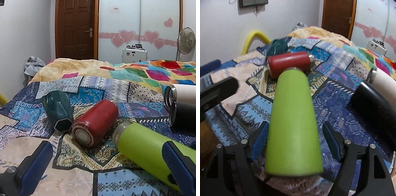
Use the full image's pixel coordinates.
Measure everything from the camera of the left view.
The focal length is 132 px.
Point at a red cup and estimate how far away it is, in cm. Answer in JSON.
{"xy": [95, 123], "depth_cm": 23.0}
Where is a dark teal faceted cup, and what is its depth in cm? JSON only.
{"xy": [58, 112], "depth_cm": 26.9}
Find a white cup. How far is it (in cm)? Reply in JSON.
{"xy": [186, 94], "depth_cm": 33.2}
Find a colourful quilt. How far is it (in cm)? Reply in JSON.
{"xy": [150, 73], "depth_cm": 82.5}
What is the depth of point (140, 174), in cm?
18.1
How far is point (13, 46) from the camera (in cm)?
119.9
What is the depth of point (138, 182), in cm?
16.3
